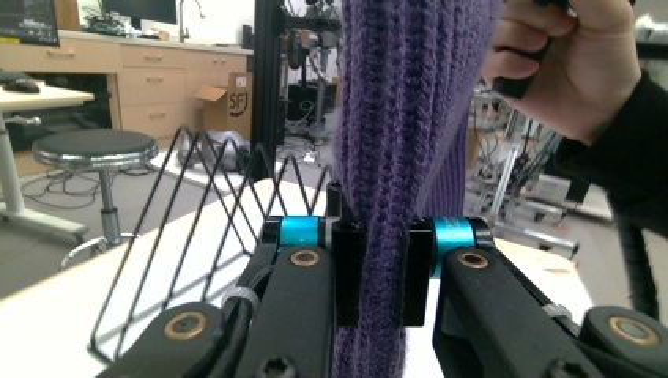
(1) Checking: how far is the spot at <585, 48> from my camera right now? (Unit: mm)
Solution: ~234 millimetres
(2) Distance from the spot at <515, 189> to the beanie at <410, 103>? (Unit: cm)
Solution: ~283.6 centimetres
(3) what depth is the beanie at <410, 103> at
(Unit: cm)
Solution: ~7.8 centimetres
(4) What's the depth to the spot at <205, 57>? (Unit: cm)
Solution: ~311.9 centimetres
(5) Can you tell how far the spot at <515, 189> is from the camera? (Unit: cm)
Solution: ~257.1 centimetres
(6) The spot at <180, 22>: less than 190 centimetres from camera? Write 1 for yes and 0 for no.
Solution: 0
